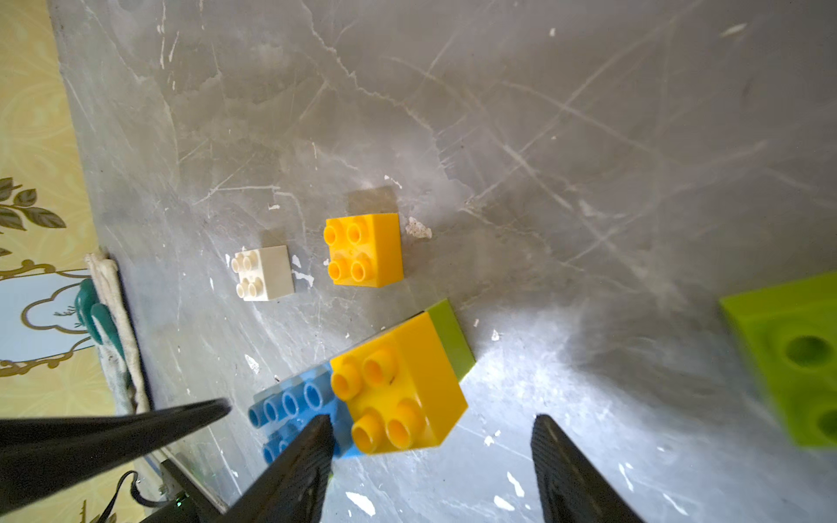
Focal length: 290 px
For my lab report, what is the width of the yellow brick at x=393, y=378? around 1.5 inches
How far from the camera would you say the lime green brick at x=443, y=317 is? around 5.0 inches
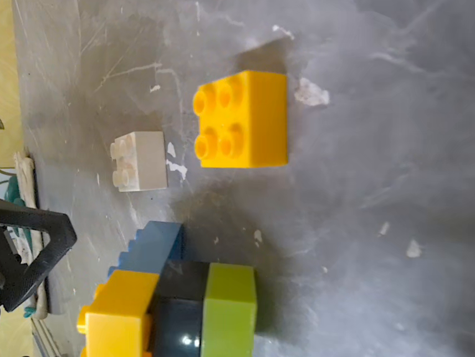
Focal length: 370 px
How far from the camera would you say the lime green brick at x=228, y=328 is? around 5.5 inches
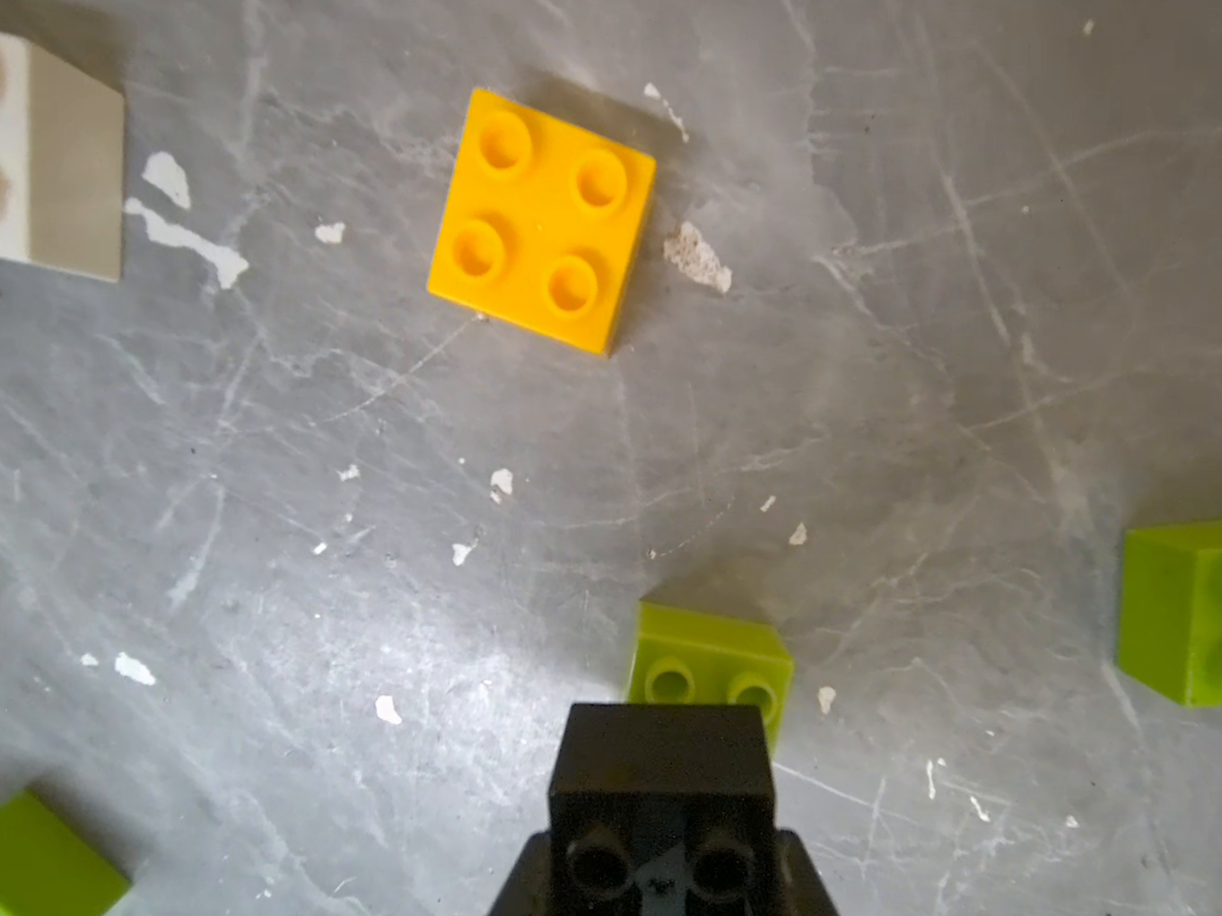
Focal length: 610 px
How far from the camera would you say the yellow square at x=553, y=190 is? around 4.0 inches
